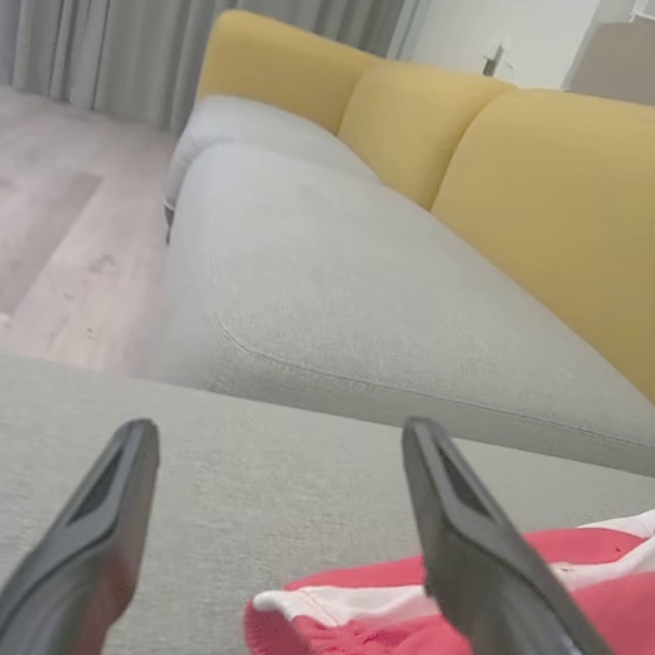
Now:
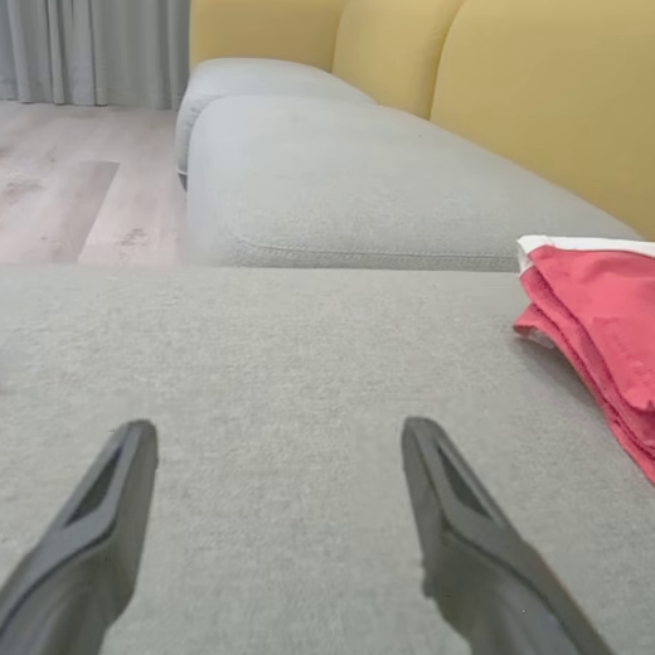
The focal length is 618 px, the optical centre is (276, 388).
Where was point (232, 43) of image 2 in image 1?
[243, 82]
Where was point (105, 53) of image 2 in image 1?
[112, 60]
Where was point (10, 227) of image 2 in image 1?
out of view
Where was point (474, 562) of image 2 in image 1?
on the gripper
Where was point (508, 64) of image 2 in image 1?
[526, 180]
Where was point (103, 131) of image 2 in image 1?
[94, 139]
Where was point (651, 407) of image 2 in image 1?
out of view
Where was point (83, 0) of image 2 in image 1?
[101, 3]
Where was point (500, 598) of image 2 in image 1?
on the gripper
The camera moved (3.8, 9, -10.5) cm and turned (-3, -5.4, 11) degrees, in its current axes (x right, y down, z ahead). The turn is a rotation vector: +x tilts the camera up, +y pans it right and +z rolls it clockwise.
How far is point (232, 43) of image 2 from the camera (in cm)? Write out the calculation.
Same point in image 1: (243, 82)
Lens distortion: small
Without the rotation = (243, 82) rotated by (3, 5.4, -11) degrees = (239, 49)
Disparity in x = 239 - 232 = 7 px, too small to triangulate
Depth ≈ 258.3 cm
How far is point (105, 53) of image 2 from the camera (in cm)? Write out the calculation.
Same point in image 1: (112, 60)
Lens distortion: small
Without the rotation = (112, 60) rotated by (3, 5.4, -11) degrees = (107, 59)
Disparity in y = 59 - 53 = 6 px, too small to triangulate
Depth ≈ 331.1 cm
